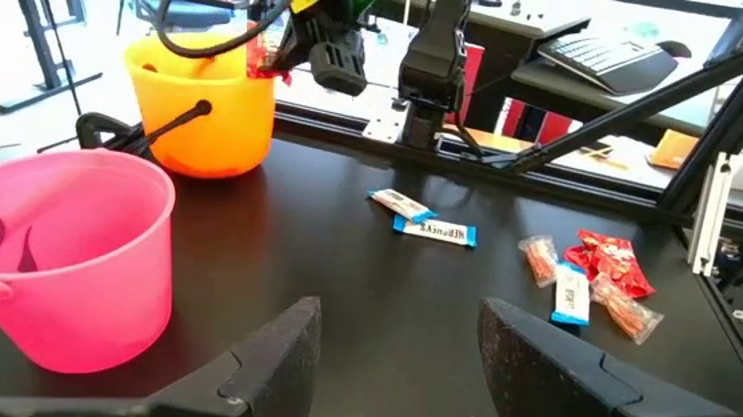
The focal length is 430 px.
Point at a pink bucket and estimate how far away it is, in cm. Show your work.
Position in the image: (44, 232)
Opposite edges: (45, 155), (45, 367)
Apparent span = 367 - 155 = 212 px
Physical span ≈ 15.9 cm
Distance = focal length · physical span / apparent span = 430 · 15.9 / 212 = 32.2 cm
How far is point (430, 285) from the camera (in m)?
0.435
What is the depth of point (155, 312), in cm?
32.9
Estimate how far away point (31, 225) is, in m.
0.340
